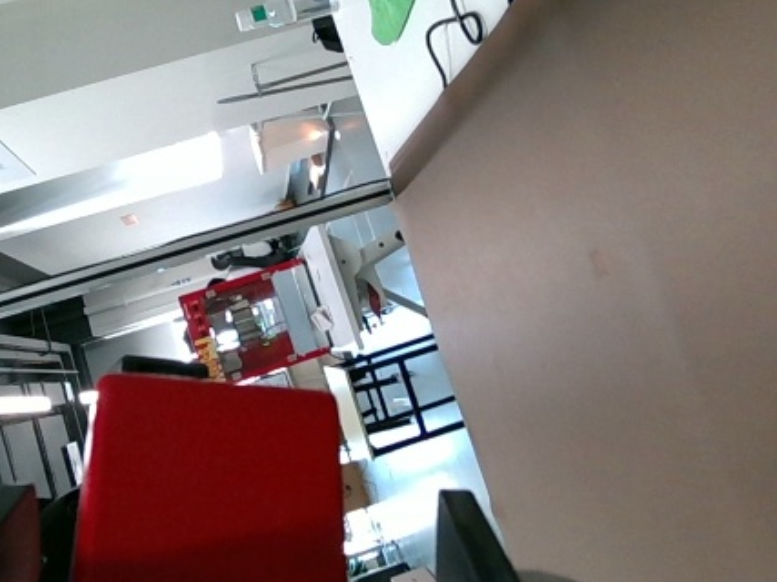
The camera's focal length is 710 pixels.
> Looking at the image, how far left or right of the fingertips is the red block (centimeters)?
left 0.5 cm
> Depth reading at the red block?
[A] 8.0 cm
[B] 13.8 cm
B
